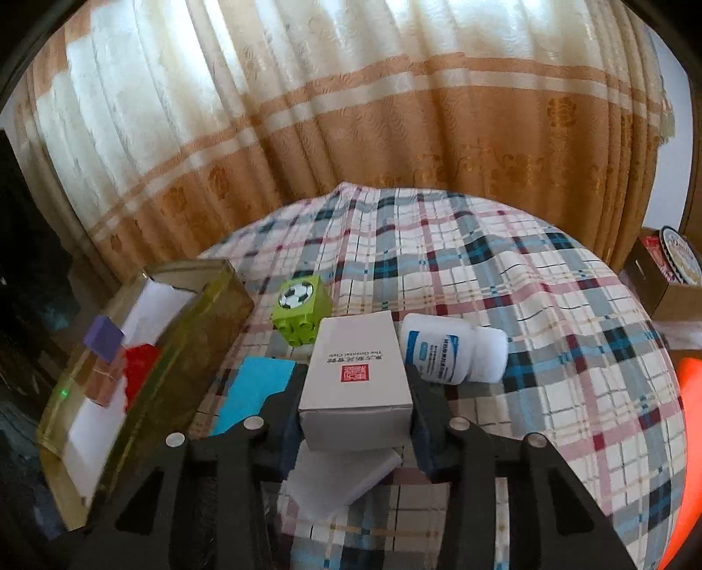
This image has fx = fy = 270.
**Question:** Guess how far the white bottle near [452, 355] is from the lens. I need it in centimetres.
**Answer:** The white bottle near [452, 355] sits about 12.0 cm away.

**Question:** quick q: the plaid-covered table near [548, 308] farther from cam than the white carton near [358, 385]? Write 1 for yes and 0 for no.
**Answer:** 1

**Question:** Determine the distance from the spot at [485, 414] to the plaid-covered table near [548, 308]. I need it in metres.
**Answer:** Somewhere around 0.081 m.

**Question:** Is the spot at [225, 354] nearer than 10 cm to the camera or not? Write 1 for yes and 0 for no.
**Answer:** 0

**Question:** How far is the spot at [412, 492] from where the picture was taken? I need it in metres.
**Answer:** Roughly 0.105 m from the viewpoint.

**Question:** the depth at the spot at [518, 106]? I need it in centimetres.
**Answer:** About 34.5 cm.

